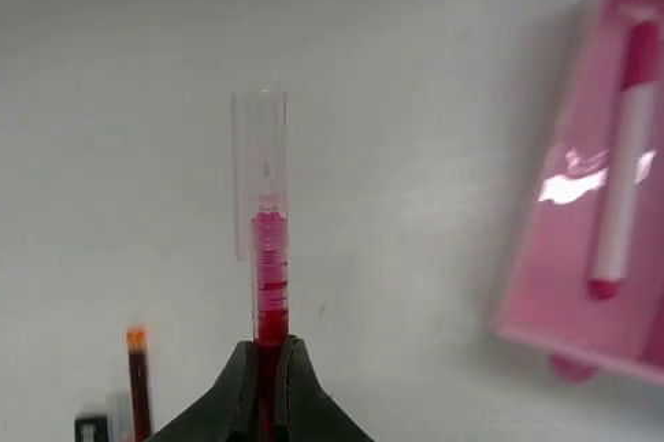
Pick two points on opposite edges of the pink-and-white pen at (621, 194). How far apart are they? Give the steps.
Real size ≈ 12.5 cm
Opposite edges: (604, 298), (650, 21)
Apparent size = √((650 − 604)² + (298 − 21)²) = 281 px
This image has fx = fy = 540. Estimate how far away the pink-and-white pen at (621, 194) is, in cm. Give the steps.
Distance from the camera = focal length × real size ÷ apparent size = 540 × 12.5 ÷ 281 = 24.0 cm
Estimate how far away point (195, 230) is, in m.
0.304
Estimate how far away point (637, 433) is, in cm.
24.4
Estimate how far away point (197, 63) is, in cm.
30.9
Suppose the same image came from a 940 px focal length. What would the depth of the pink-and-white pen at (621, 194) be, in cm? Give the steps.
Distance from the camera = focal length × real size ÷ apparent size = 940 × 12.5 ÷ 281 = 41.8 cm
